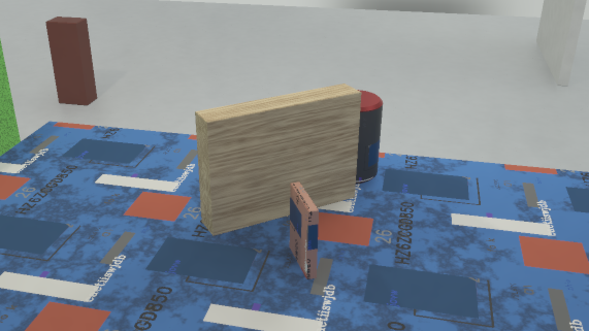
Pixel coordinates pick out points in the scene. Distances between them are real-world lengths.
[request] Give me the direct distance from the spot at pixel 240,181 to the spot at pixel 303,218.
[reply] approximately 11 centimetres
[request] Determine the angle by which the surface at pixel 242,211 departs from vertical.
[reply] approximately 0°
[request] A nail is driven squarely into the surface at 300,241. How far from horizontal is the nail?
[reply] approximately 0°
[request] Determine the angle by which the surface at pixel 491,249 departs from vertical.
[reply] approximately 90°
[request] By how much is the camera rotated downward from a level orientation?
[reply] approximately 27°
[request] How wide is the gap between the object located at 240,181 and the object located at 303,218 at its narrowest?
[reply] approximately 6 centimetres
